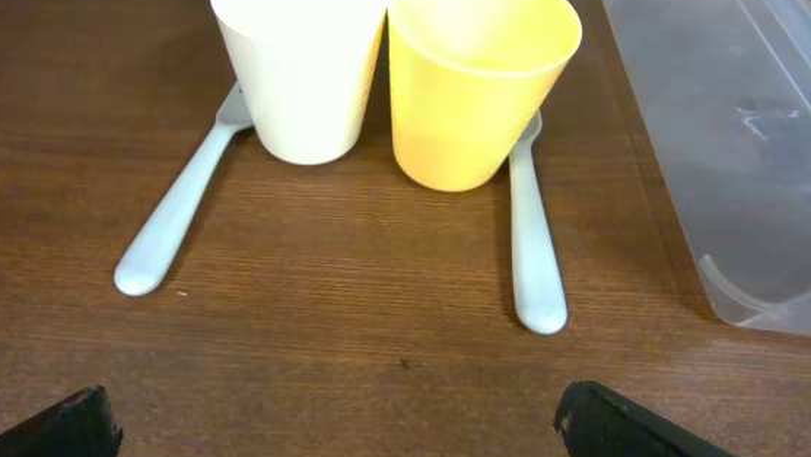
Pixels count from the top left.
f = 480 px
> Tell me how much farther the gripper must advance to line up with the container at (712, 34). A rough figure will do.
28 cm
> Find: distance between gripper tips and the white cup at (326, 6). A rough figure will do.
19 cm
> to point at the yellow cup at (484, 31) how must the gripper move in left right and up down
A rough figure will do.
7 cm to the right; 6 cm up
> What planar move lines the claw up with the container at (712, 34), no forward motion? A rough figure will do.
25 cm to the right; 6 cm up
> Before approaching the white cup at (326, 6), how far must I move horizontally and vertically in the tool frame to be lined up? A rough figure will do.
1 cm to the left; 7 cm up
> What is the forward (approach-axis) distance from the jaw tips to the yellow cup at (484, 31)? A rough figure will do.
17 cm
